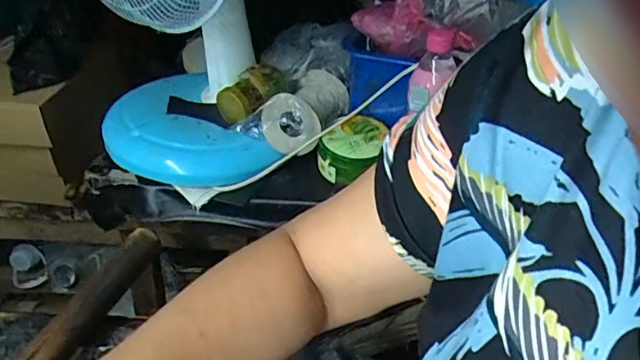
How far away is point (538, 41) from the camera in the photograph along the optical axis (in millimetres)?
219

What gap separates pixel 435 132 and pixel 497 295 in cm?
8.7

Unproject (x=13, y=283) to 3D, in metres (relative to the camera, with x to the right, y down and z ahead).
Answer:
(-0.694, 0.234, 1.127)

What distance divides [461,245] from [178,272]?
2.969 feet

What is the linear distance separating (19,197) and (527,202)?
3.127ft

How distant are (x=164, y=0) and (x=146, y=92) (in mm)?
289

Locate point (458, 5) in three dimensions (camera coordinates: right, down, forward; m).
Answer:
(0.170, -0.214, 0.608)

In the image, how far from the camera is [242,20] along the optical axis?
0.70 metres

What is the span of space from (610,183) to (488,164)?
5.2 centimetres

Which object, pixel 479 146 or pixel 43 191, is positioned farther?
pixel 43 191

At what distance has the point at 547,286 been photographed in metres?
0.21

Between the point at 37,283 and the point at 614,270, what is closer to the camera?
the point at 614,270

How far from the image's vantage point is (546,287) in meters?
0.21

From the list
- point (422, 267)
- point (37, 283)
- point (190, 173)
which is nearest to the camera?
point (422, 267)

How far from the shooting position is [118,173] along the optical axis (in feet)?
2.25

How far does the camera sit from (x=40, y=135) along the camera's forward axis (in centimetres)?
80.2

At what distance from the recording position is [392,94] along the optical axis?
699 millimetres

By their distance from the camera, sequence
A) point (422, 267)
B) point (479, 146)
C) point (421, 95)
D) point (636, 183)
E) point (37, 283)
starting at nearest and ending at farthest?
1. point (636, 183)
2. point (479, 146)
3. point (422, 267)
4. point (421, 95)
5. point (37, 283)

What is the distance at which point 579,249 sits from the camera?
20.2 cm

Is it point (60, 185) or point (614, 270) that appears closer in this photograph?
point (614, 270)

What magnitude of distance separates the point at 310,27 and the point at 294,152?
301 mm

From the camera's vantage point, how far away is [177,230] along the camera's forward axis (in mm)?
703

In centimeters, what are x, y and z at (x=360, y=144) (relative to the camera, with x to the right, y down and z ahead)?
(5.3, -4.7, 65.7)
